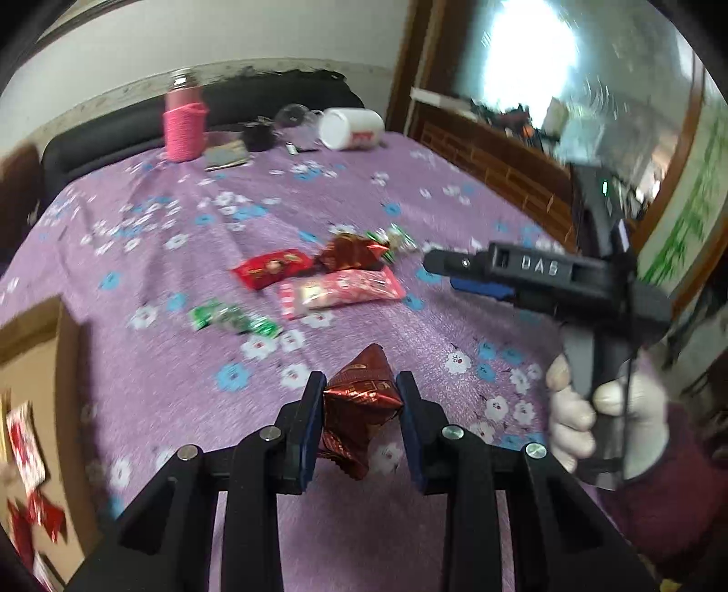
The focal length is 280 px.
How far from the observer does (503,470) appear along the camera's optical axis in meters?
0.063

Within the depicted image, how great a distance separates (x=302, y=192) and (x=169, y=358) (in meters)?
0.262

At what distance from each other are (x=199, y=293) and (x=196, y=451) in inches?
6.84

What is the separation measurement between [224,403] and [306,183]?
12.34 inches

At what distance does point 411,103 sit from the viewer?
4.075 feet

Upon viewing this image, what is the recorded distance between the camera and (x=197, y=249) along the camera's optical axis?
0.238 m

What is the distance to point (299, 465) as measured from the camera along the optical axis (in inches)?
2.64

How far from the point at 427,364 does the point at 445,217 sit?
0.774 feet

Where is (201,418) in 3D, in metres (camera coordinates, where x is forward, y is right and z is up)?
(0.143, -0.099, -0.069)

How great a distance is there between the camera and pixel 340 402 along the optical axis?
105 mm

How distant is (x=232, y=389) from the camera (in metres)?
0.161

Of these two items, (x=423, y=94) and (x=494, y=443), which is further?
(x=423, y=94)

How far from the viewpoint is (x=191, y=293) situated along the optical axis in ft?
0.669

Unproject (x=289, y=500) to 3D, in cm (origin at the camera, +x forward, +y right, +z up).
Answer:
(12.2, -3.9, -10.6)

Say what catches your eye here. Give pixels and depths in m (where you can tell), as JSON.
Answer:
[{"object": "red packet", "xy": [273, 269], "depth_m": 0.219}, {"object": "pink-sleeved bottle", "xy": [184, 123], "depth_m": 0.341}, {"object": "green candy", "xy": [232, 319], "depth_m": 0.188}, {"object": "pink packet", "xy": [341, 292], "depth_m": 0.211}, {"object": "dark red foil snack", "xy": [364, 396], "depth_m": 0.104}, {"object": "cardboard box", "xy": [32, 364]}]

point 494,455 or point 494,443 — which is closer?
point 494,455

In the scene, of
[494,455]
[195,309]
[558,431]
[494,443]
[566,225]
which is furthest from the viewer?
[566,225]

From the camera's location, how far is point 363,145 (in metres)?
0.488
